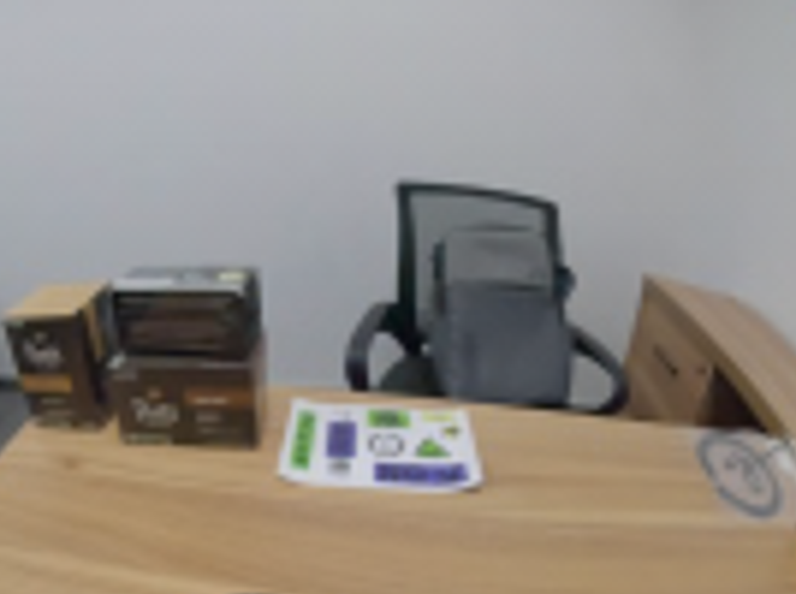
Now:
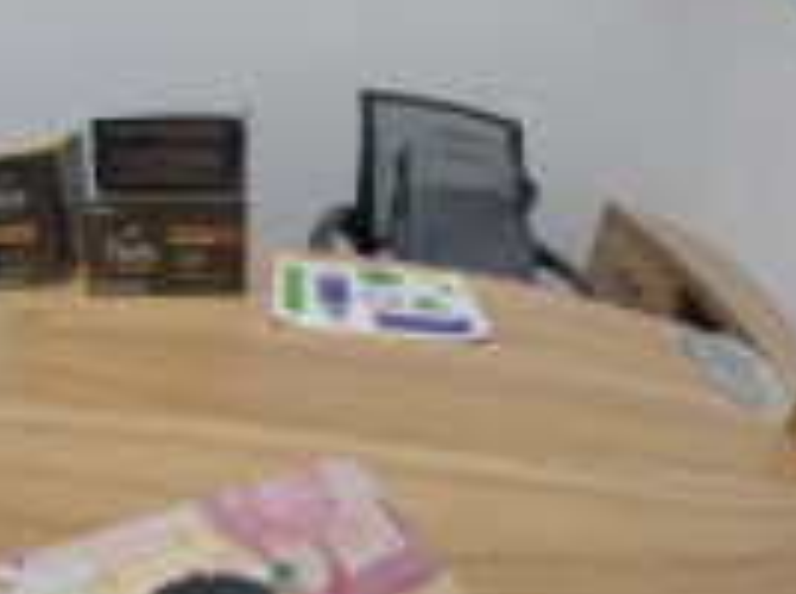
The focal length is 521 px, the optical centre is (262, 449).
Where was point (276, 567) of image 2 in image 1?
out of view
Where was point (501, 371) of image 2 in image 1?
[487, 521]
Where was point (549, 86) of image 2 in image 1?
[585, 155]
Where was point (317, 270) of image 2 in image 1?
[330, 414]
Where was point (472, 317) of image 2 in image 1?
[468, 463]
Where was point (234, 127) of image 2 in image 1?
[237, 300]
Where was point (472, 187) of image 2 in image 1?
[507, 280]
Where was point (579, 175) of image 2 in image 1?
[620, 246]
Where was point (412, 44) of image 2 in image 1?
[448, 124]
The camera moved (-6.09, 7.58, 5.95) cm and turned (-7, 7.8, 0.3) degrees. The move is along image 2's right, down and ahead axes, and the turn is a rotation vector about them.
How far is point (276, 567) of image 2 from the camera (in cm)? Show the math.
In image 1: out of view, so can't triangulate
Depth by eye ~ 26.2 cm
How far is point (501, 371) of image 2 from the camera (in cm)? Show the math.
In image 1: (487, 521)
Lens distortion: too large to triangulate
Depth by eye ~ 40.4 cm
